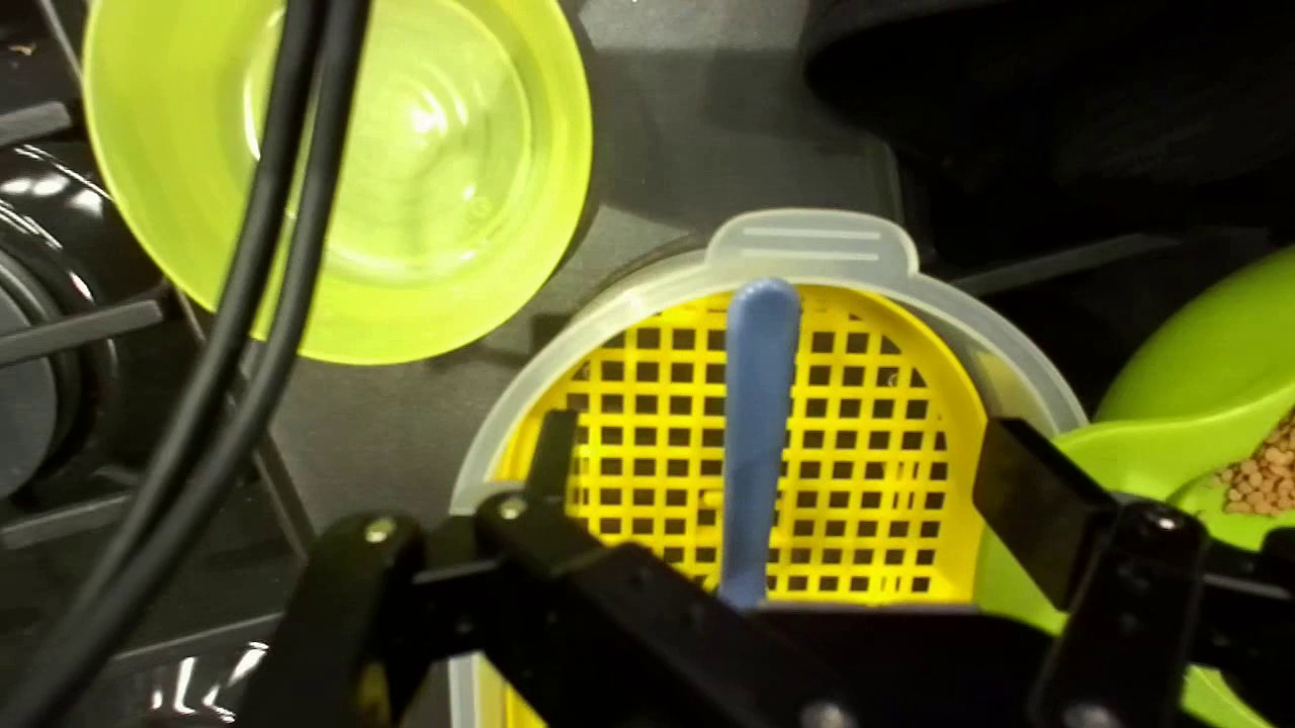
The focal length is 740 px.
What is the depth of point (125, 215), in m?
0.186
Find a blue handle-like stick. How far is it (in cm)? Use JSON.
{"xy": [759, 424], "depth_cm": 19.2}
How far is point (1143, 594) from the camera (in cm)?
9.0
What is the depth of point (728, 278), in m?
0.173
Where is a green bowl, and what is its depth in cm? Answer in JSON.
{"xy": [1183, 374], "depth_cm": 19.1}
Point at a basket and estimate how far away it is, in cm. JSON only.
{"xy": [648, 435], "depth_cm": 24.5}
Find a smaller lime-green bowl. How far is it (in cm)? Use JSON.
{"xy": [405, 152], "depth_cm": 22.8}
